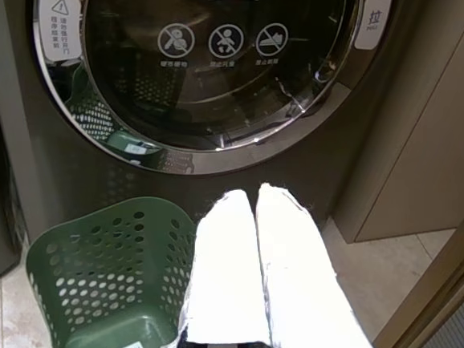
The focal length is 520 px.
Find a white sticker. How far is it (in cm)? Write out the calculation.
Pixel: (57, 5)
Edge pixels: (38, 24), (79, 23)
Apparent size = sqrt((79 - 38)^2 + (24 - 23)^2) = 41 px
Actual size ≈ 5.1 cm
Depth = focal length * actual size / apparent size = 520 * 5.1 / 41 = 64.7 cm
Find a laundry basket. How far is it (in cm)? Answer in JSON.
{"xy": [110, 261], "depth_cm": 93.4}
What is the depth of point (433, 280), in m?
0.786
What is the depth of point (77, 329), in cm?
100.1
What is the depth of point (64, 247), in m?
0.842
